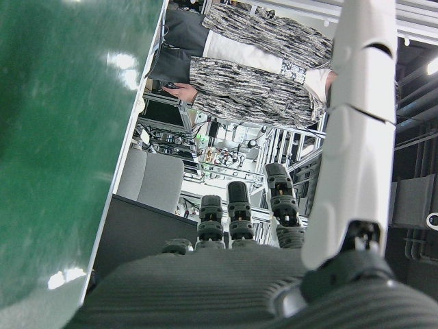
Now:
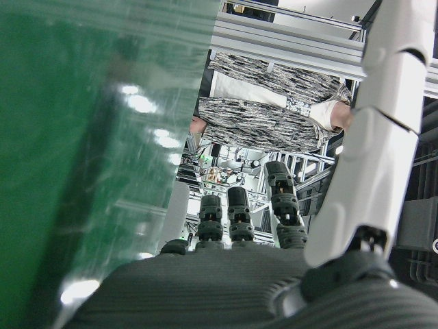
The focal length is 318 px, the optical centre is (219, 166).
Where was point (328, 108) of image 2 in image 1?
[322, 76]
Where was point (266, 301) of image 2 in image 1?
on the gripper
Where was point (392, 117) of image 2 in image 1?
moved
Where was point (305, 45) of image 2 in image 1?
out of view
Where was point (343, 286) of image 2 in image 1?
on the gripper
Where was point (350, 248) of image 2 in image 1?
on the gripper
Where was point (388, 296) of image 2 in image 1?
on the gripper
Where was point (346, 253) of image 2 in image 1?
on the gripper
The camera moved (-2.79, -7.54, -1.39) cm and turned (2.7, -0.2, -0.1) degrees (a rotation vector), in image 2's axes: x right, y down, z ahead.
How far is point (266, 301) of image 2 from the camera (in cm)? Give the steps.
In image 1: it moves with the camera, so can't triangulate
Depth ≈ 7.8 cm
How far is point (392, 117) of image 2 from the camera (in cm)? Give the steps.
In image 1: it moved, so can't triangulate
Depth ≈ 7.6 cm
